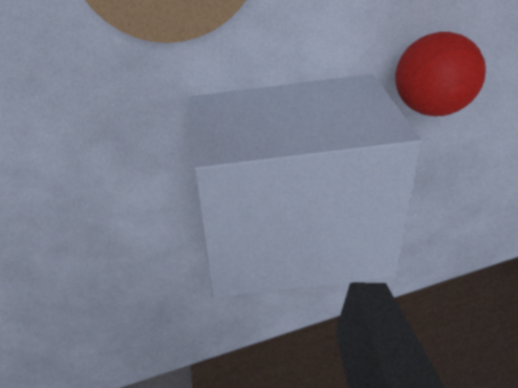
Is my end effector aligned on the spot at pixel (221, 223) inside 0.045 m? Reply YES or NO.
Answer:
NO
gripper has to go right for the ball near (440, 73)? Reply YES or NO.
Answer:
YES
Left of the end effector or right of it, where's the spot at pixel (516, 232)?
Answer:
right
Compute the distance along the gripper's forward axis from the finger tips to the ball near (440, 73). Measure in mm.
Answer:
146 mm
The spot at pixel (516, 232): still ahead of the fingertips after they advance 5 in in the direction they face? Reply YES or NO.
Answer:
YES
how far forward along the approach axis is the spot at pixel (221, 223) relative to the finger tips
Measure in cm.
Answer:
11.0 cm
